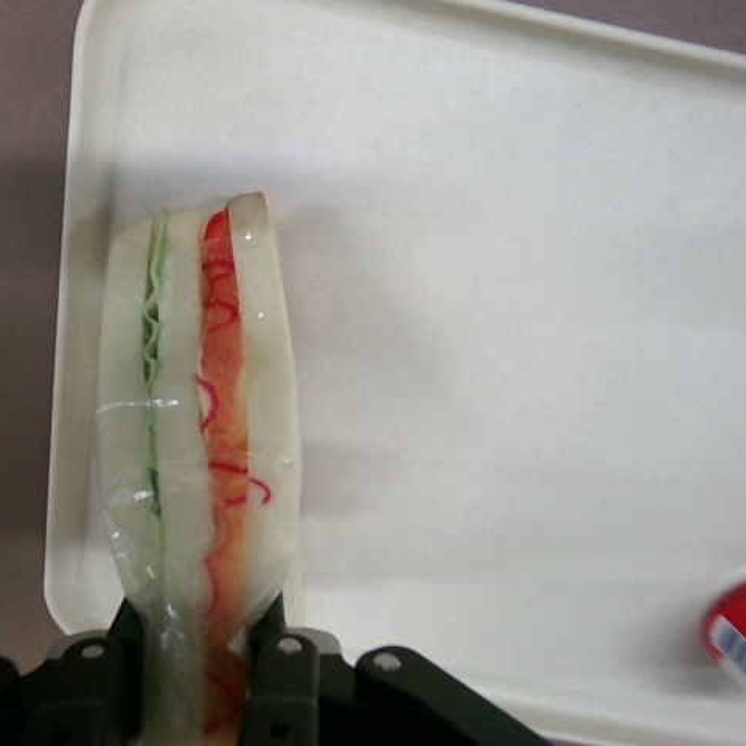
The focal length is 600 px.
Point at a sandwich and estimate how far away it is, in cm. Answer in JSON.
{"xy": [198, 451], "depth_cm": 13.7}
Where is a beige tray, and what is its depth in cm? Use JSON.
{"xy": [485, 311], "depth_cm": 20.6}
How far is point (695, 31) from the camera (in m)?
0.174
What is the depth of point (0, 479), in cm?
24.4
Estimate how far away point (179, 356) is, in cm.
14.3
